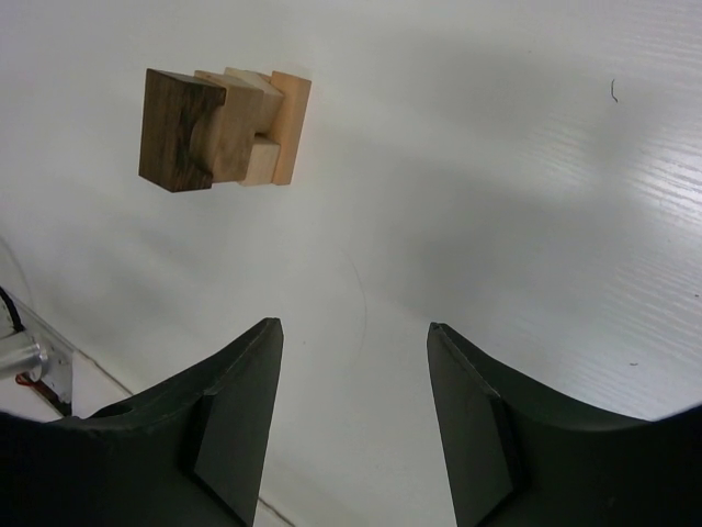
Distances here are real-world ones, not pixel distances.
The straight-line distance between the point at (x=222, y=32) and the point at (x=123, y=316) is 316 mm.
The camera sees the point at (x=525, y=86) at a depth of 231 mm.
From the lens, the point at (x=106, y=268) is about 466 mm away.
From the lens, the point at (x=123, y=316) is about 471 mm away.
